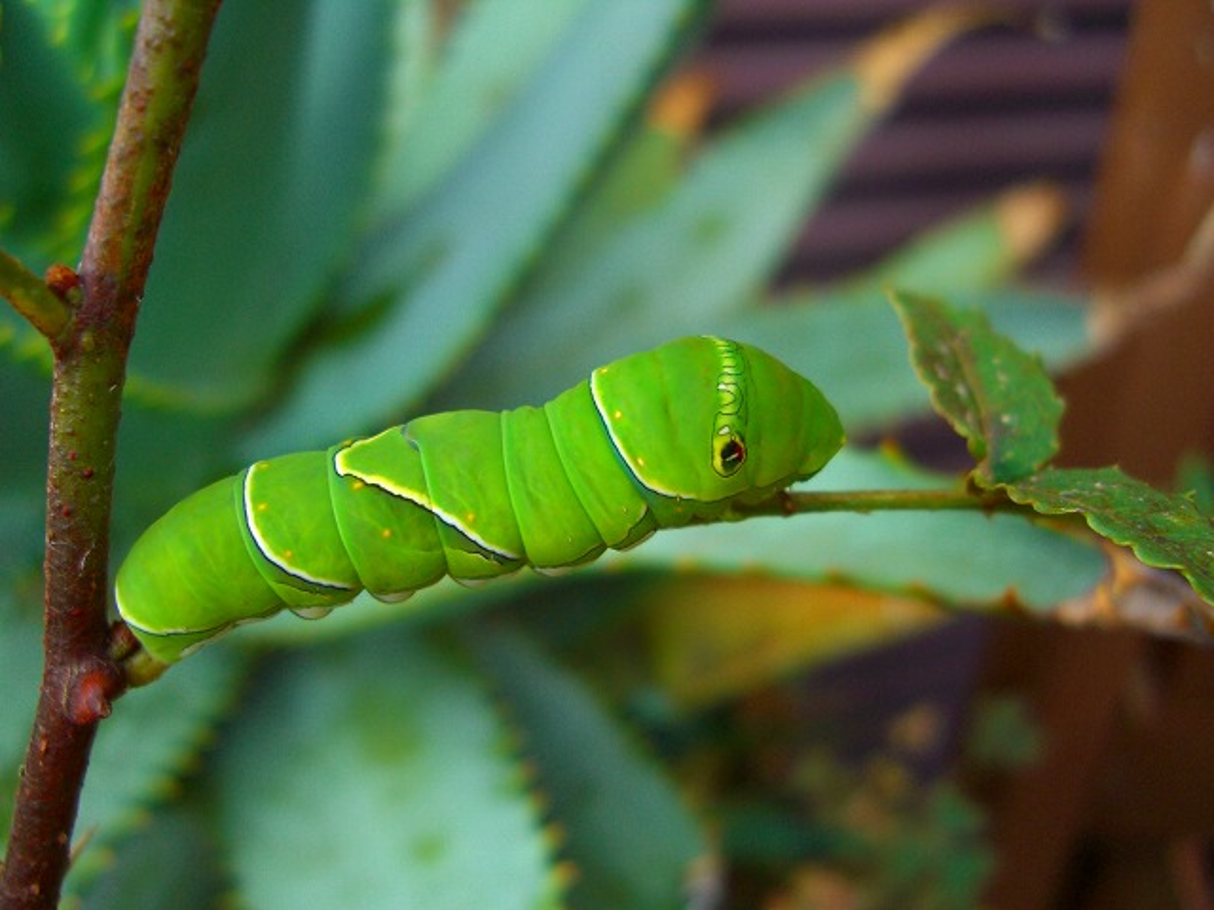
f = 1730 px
[request] In this picture, how far from the camera is the plant stem near x=882, y=501?
[reply] Approximately 3.8 inches.
[request] How far are the green leaf with holes near x=983, y=387 and the plant stem near x=882, y=501 from each other?
[reply] Approximately 0.6 inches.
[request] Which of pixel x=4, y=431 or pixel x=90, y=486 is the shorter distance from the camera?
[reply] Pixel x=90, y=486.
[request] Find the depth of the green leaf with holes near x=983, y=387.
[reply] Approximately 4.3 inches.
[request] Range to pixel x=772, y=416?
[reply] Approximately 4.1 inches.
[request] Give the depth of pixel x=535, y=442 relative to the camera.
[reply] Approximately 4.3 inches.
[request] What's the distance between pixel x=535, y=442 and pixel x=4, y=431?
[reply] Approximately 2.9 inches.
